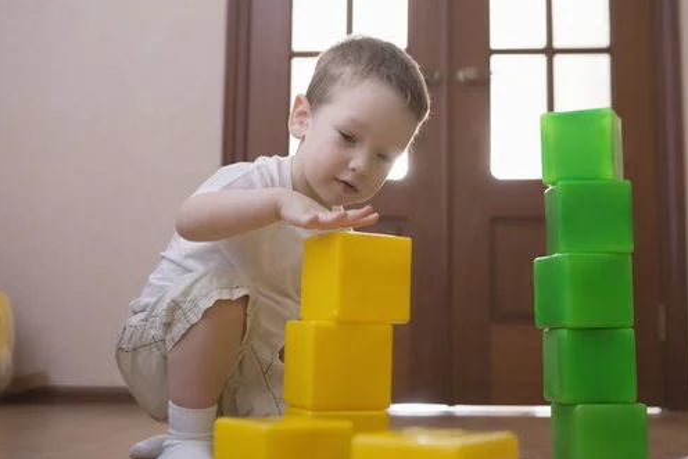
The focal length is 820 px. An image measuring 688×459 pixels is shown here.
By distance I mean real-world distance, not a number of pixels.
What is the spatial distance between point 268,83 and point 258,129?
0.16 meters

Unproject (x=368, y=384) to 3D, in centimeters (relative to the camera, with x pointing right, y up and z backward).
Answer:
(3, -18, -94)

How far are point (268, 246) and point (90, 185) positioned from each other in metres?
1.73

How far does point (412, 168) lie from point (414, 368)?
0.66 m

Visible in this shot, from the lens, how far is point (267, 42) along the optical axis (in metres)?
2.84

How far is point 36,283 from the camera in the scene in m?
2.80

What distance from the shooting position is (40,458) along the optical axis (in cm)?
140

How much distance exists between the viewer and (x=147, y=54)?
2863mm

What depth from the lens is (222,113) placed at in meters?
2.82

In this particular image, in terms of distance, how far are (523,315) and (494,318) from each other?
9 cm

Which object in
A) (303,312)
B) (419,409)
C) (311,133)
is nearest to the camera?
(303,312)

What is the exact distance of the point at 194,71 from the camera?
112 inches

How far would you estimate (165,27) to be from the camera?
2.87 metres

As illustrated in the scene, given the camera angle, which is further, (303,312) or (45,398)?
(45,398)

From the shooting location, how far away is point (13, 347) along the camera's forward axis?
2688 millimetres

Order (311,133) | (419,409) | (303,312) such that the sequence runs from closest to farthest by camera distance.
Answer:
(303,312), (311,133), (419,409)

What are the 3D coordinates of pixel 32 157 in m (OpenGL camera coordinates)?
(-1.08, 0.25, -2.86)

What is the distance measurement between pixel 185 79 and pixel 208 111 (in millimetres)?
142

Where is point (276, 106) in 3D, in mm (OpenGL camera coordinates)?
(-230, 423, -2807)

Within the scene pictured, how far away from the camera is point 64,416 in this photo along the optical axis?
221cm

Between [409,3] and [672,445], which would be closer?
[672,445]

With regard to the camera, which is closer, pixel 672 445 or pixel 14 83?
pixel 672 445

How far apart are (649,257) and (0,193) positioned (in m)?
2.20
